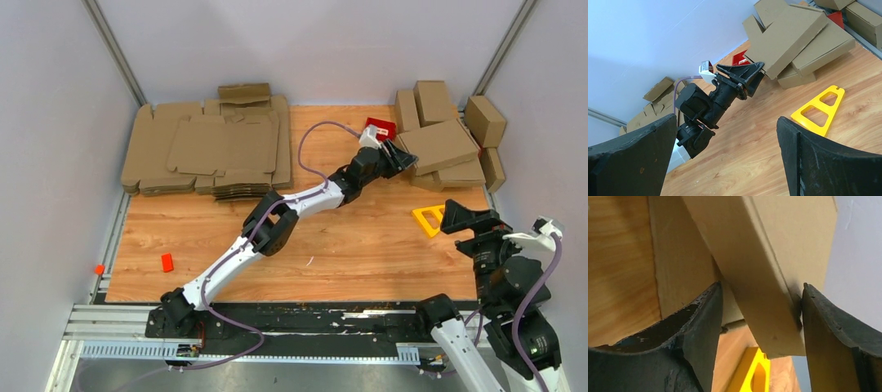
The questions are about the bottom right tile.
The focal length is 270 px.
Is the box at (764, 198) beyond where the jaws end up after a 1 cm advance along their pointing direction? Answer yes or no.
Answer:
yes
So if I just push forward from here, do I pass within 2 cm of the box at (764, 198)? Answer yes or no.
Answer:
no
